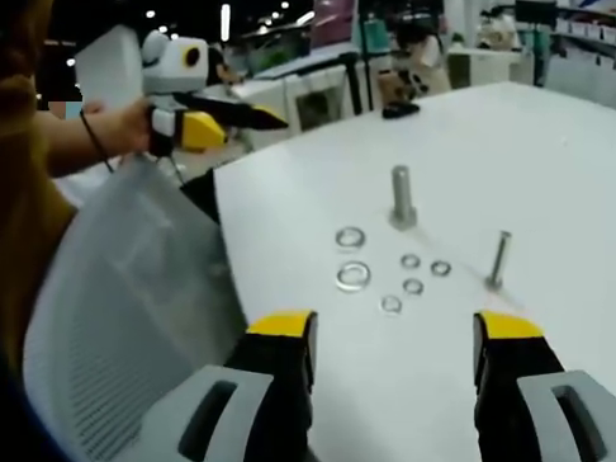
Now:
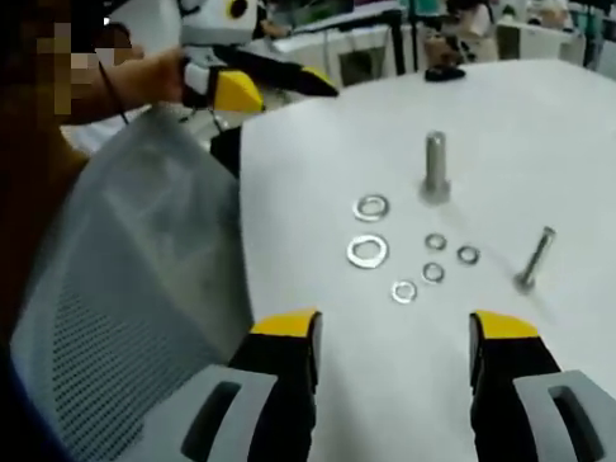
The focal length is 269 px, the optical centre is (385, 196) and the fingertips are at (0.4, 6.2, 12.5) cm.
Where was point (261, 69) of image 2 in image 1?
[222, 111]
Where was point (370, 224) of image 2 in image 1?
[350, 253]
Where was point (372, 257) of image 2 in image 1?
[356, 281]
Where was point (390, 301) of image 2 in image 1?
[379, 315]
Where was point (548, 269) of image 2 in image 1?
[510, 267]
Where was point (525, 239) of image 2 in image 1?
[487, 245]
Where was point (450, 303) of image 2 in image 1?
[432, 311]
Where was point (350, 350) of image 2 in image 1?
[349, 360]
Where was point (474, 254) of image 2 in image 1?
[446, 267]
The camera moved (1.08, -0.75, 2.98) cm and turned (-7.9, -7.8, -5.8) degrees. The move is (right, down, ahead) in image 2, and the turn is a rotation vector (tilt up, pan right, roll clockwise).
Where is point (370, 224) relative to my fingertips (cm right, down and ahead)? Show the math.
Match in image 1: (350, 253)
Lens distortion: too large to triangulate
Depth by eye ≈ 24.5 cm
Right of the camera = (x − centre x) × depth / focal length = (370 − 385) × 24.5 / 269 = -1.4 cm
Down from the camera = (y − centre y) × depth / focal length = (224 − 196) × 24.5 / 269 = 2.6 cm
From the fingertips = (right, down, depth) − fingertips = (-1.4, 2.6, 24.5) − (0.4, 6.2, 12.5) = (-1.8, -3.6, 12.0) cm
Between the fingers? no
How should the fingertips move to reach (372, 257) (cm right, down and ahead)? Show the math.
Match in image 1: (356, 281)
Lens distortion: too large to triangulate
Depth by eye ≈ 21.6 cm
Right of the camera = (x − centre x) × depth / focal length = (372 − 385) × 21.6 / 269 = -1.0 cm
Down from the camera = (y − centre y) × depth / focal length = (257 − 196) × 21.6 / 269 = 4.9 cm
From the fingertips = (right, down, depth) − fingertips = (-1.0, 4.9, 21.6) − (0.4, 6.2, 12.5) = (-1.4, -1.3, 9.1) cm
Between the fingers? no
